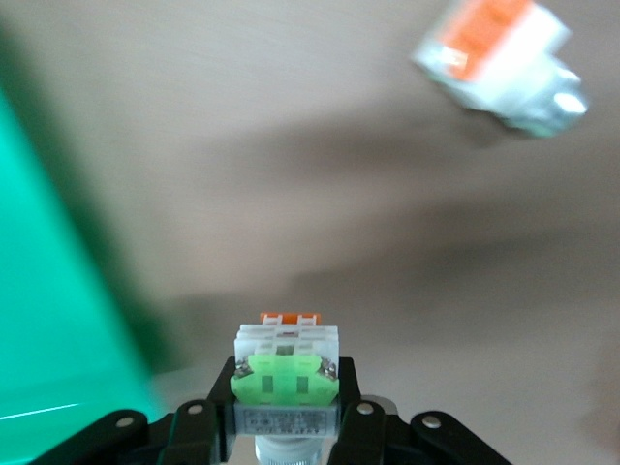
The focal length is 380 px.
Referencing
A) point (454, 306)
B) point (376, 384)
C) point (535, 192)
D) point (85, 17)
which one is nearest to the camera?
point (85, 17)

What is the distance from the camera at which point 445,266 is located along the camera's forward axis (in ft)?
0.675

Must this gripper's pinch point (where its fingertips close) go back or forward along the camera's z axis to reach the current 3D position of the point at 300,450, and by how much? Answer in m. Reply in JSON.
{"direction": "back", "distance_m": 0.030}

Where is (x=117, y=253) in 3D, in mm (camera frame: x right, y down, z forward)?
(-110, 9, 211)

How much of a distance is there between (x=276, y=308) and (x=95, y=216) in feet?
0.368

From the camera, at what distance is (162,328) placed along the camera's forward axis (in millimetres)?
229

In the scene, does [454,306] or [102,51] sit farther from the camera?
[454,306]

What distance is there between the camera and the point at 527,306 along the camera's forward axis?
8.36 inches

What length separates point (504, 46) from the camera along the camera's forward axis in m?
0.145

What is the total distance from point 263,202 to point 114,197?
0.260 ft

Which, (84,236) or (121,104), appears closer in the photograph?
(121,104)

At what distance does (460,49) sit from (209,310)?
18.4 cm

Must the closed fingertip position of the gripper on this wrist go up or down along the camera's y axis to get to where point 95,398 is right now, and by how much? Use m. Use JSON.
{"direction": "down", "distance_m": 0.047}

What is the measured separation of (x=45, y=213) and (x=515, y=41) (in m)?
0.214

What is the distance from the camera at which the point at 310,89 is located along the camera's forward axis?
0.176 m

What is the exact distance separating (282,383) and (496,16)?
0.157 metres

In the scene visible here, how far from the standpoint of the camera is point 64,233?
0.176 metres

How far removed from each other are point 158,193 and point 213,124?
1.89 inches

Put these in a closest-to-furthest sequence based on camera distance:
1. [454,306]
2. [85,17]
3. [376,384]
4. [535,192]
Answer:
[85,17], [535,192], [454,306], [376,384]

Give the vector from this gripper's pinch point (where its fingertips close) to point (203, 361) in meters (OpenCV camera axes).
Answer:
(-0.059, 0.017, 0.073)

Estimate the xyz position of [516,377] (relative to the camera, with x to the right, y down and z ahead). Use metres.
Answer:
(0.126, 0.087, 0.231)

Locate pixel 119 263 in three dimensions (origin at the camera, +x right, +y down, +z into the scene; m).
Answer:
(-0.111, 0.016, 0.214)

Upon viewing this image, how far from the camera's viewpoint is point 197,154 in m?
0.189

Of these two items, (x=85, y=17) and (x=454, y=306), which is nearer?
(x=85, y=17)

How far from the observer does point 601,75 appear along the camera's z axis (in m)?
0.168

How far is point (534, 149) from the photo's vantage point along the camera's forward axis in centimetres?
18.1

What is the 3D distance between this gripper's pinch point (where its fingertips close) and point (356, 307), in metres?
0.068
